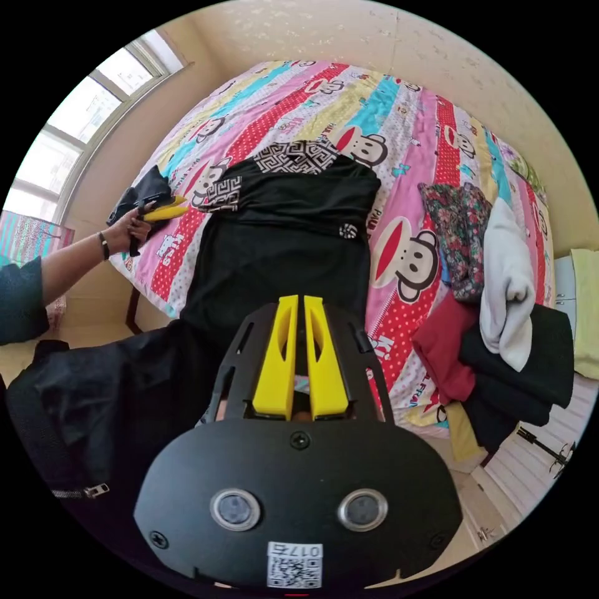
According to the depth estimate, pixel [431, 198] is 12 inches from the camera.
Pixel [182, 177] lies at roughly 17 inches from the camera.
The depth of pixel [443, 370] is 11 inches.
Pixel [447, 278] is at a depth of 13 inches.
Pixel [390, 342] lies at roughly 14 inches from the camera.
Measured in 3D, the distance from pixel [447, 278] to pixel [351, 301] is 10 inches.
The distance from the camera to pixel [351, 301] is 14 inches.
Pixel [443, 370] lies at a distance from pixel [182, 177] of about 37 inches.
